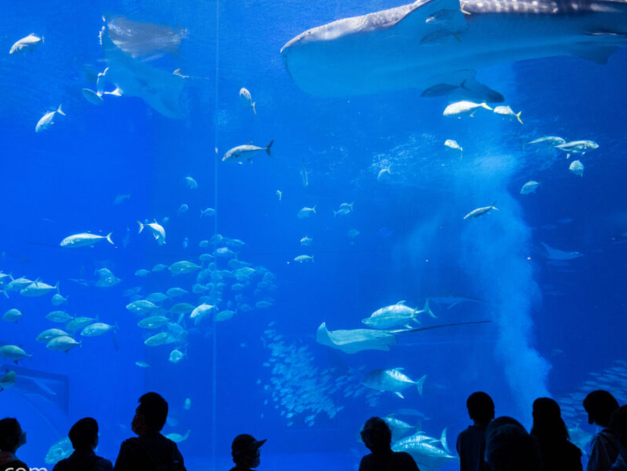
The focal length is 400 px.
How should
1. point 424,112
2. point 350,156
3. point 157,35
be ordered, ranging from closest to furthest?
point 157,35, point 424,112, point 350,156

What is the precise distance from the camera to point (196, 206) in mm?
20542

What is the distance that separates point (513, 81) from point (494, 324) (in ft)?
42.0

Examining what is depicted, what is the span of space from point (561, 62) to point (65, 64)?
1222cm

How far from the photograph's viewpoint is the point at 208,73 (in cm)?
1036

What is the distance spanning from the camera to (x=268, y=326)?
1859 cm

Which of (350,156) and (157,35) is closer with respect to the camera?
(157,35)

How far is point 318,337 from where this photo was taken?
22.7 ft

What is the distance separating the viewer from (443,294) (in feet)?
44.8

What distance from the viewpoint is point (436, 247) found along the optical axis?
77.4 ft

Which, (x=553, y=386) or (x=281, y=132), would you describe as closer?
(x=281, y=132)

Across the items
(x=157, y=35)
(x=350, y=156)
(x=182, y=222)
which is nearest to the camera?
(x=157, y=35)

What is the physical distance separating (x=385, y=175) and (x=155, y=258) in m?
11.1

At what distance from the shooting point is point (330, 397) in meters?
15.0

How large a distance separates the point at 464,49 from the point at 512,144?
36.4ft

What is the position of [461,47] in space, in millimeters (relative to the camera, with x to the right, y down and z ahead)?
(1846, -2370, 5174)

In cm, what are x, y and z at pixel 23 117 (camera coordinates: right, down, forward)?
(-937, -379, 1217)

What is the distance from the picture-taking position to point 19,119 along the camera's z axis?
12260mm

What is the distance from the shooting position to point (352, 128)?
13807 millimetres

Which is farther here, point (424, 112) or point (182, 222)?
point (182, 222)

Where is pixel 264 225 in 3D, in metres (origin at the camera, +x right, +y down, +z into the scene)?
(-3.43, -0.70, 27.53)

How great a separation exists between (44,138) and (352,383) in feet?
48.9

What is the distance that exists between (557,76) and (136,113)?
1198cm
